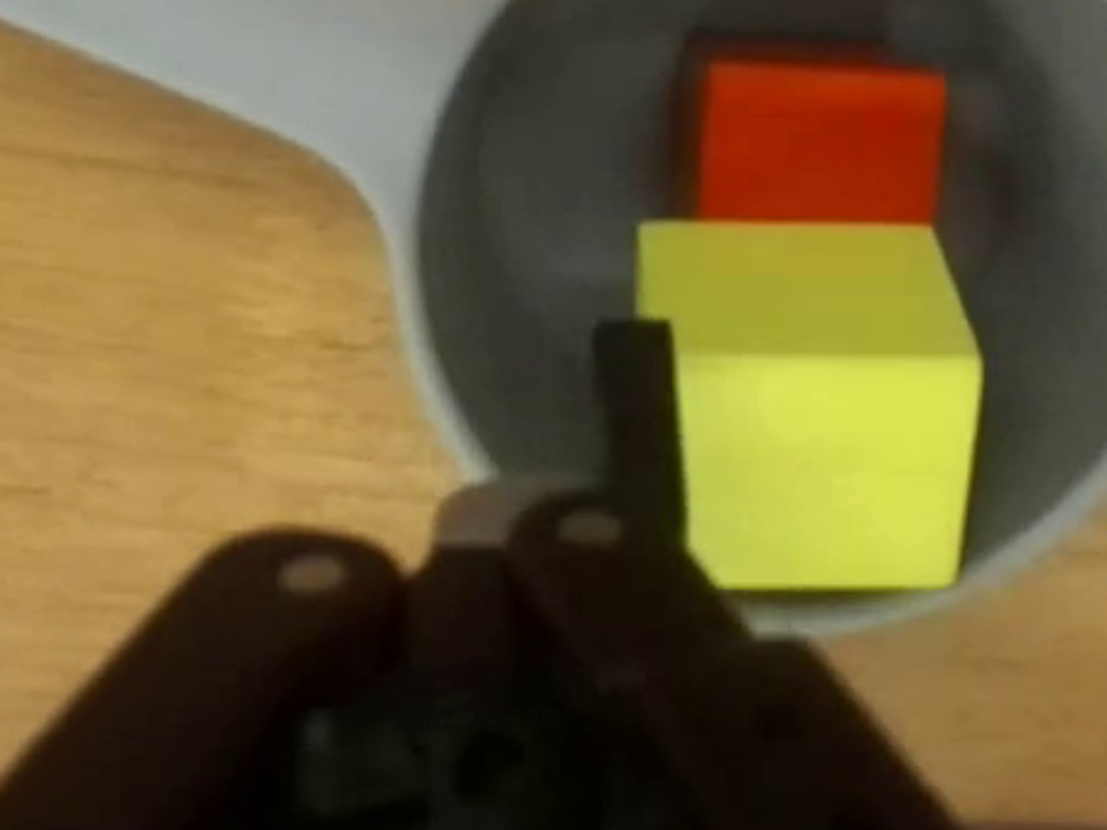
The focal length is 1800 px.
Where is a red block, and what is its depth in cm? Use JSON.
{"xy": [818, 143], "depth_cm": 20.8}
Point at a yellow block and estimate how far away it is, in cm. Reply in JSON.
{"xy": [830, 467], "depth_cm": 18.7}
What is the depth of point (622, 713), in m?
0.098
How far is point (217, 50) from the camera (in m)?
0.180
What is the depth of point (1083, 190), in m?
0.218
